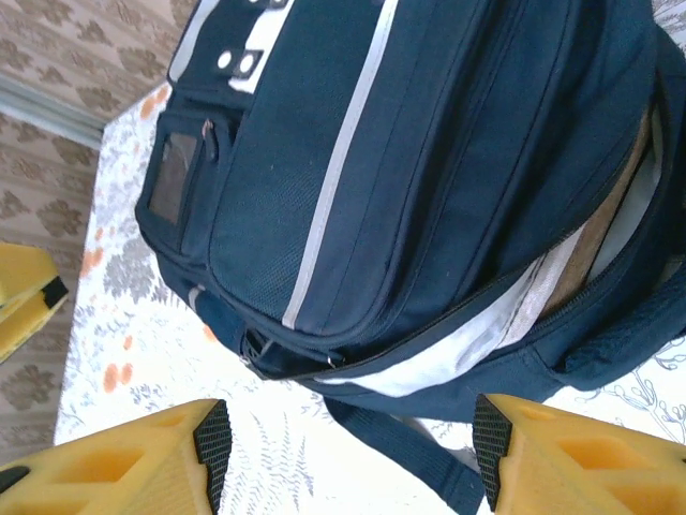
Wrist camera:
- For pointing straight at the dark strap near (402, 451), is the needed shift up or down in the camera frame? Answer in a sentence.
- For pointing at the dark strap near (402, 451), the required shift in the wrist image is down.
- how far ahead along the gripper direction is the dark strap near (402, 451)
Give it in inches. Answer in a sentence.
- Ignoring sideways offset, the dark strap near (402, 451) is ahead of the fingertips along the gripper's axis by 4.9 inches.
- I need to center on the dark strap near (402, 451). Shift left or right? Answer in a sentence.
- Aligning the TCP with the dark strap near (402, 451) requires a shift to the right.
